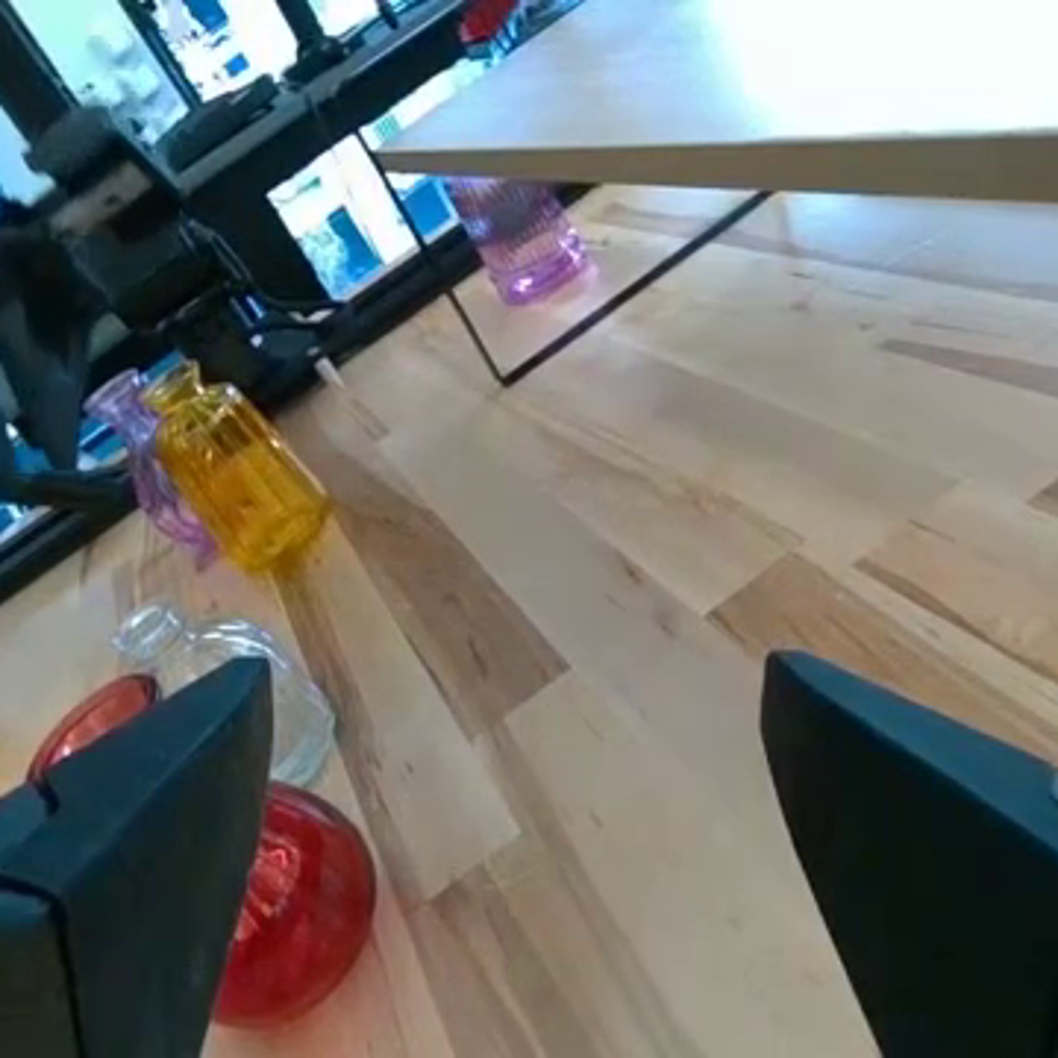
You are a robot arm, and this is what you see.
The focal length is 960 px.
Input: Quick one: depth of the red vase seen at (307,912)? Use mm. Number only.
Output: 265
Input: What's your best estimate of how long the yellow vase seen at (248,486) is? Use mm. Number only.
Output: 115
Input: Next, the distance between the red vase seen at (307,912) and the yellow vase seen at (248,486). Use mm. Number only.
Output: 280
